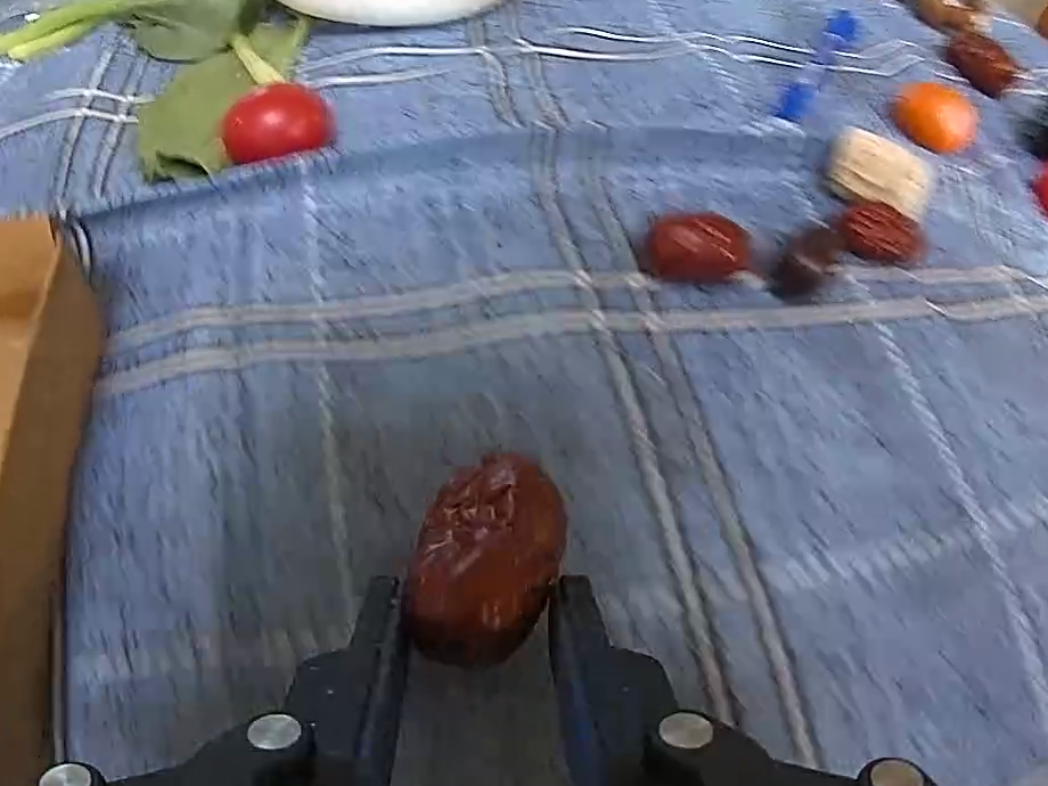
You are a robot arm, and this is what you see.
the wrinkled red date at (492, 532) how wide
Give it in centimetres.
2.3 cm wide.
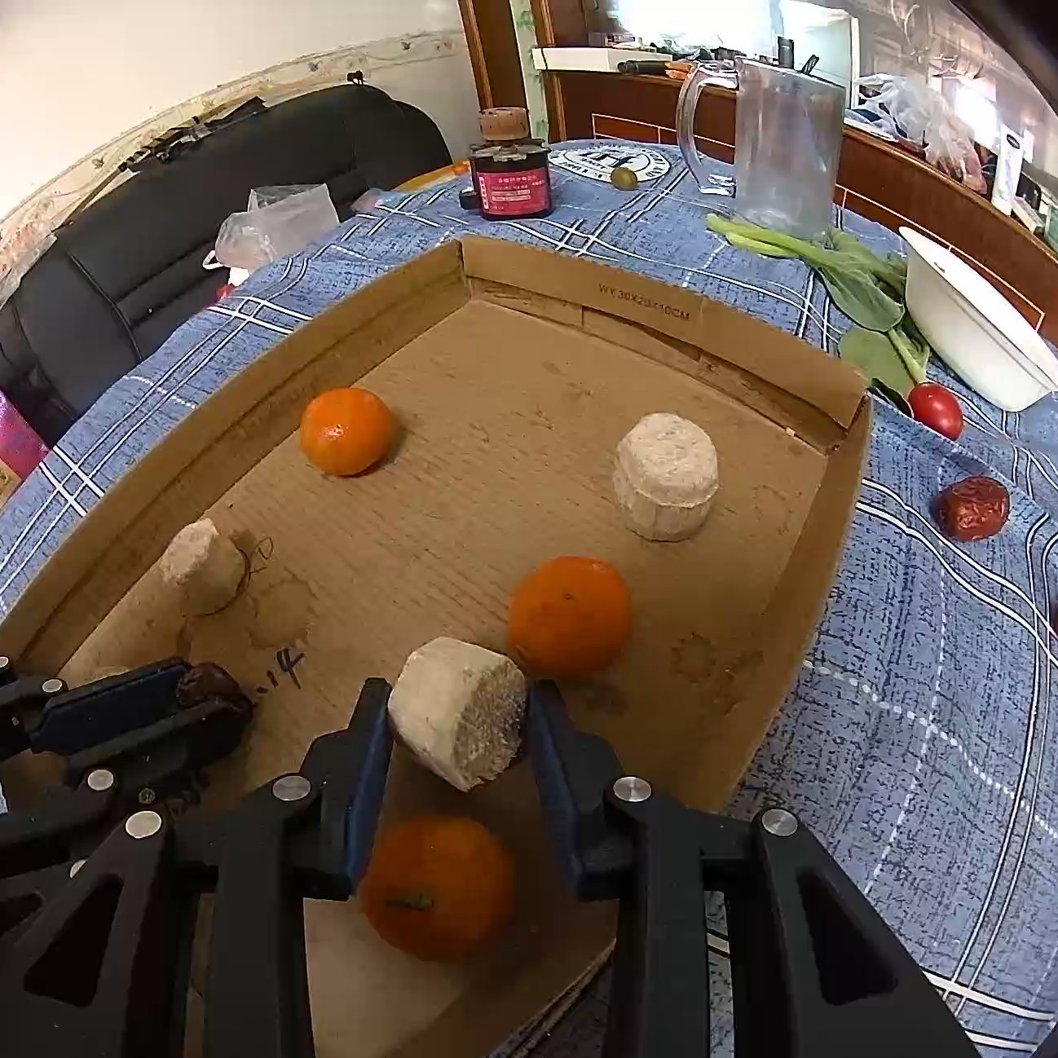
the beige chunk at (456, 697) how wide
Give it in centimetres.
3.1 cm wide.
